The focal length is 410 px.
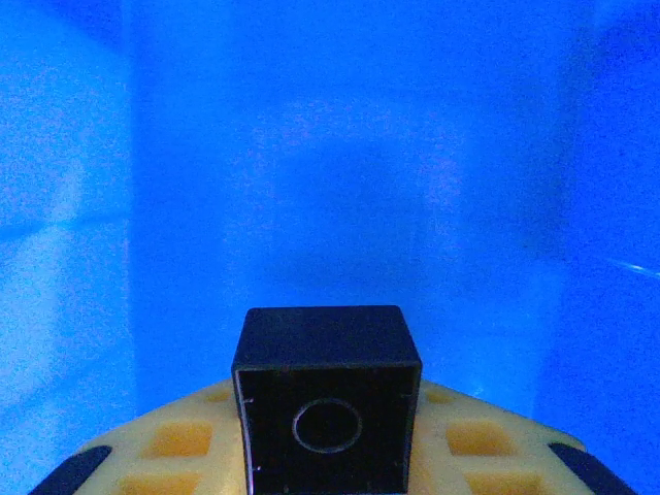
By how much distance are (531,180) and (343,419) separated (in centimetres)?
8.4

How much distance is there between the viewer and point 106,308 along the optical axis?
11.7 centimetres

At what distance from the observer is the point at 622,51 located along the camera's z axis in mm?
101

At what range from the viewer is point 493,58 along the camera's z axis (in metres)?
0.108

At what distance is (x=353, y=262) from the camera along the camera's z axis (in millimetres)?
119

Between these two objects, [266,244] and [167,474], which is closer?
[167,474]

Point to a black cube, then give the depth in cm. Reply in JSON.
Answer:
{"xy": [327, 400], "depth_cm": 7.0}

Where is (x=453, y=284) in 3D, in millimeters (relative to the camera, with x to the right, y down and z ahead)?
(38, 10, 118)

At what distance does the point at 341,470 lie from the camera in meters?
0.075

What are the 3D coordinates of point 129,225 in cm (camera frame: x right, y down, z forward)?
(-5.8, -0.7, 12.0)

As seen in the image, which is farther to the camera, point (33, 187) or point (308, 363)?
point (33, 187)

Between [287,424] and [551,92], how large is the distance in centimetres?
10.7

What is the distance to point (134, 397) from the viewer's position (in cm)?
12.8

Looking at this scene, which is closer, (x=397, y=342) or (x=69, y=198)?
(x=397, y=342)

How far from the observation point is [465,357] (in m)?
0.121

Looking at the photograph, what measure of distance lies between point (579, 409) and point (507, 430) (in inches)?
2.26

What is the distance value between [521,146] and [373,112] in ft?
0.138

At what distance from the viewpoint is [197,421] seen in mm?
71
